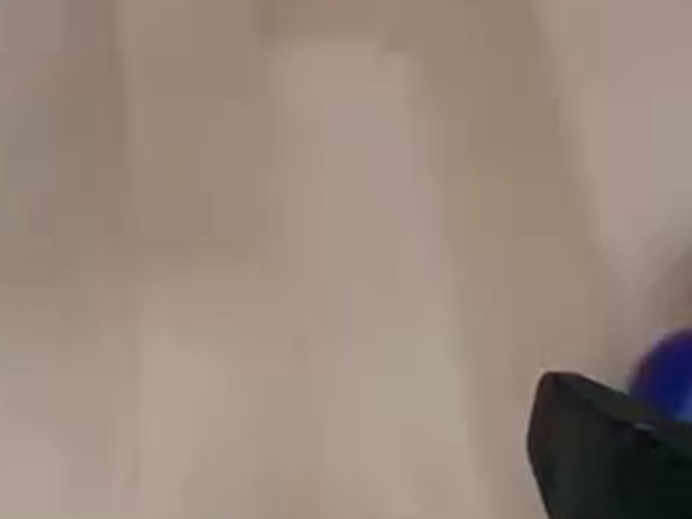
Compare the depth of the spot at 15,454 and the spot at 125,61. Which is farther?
the spot at 125,61
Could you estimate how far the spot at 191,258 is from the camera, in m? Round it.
0.29 metres
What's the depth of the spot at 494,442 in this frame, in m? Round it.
0.28 metres
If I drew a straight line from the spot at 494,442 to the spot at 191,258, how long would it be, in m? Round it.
0.10 metres
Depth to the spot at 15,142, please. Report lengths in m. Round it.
0.30 metres
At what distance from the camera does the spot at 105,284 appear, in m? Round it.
0.28 metres
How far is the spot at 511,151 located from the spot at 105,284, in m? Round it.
0.14 metres
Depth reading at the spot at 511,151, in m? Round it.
0.31 metres
